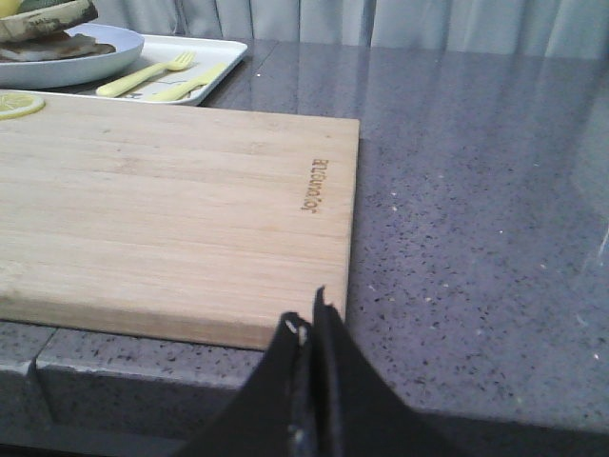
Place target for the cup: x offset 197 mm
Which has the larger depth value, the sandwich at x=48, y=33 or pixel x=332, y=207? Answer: the sandwich at x=48, y=33
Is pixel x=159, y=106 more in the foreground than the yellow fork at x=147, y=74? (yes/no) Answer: yes
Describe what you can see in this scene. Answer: A light wooden board lies on a speckled stone counter, with a slice of lemon at its left edge. Behind it are a white tray holding pale yellow utensils and a plate with food on it. The dark tips of a gripper show at the bottom of the picture.
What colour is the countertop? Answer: The countertop is dark grey with lighter speckles.
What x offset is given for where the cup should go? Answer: The x offset given for the cup is 197 mm.
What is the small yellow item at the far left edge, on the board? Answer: A slice of lemon
